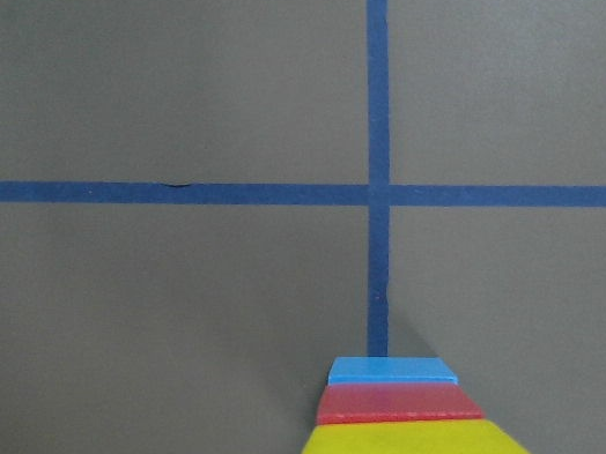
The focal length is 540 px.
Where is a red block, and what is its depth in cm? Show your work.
Location: (359, 402)
Edge pixels: (320, 404), (470, 399)
Size in the image = sqrt((470 - 320)^2 + (404 - 399)^2) = 150 px
True size ≈ 5.0 cm
Depth = focal length * true size / size in the image = 540 * 5.0 / 150 = 18.0 cm
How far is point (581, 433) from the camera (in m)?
0.26
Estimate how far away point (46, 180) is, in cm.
25.7
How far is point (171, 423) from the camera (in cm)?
25.6
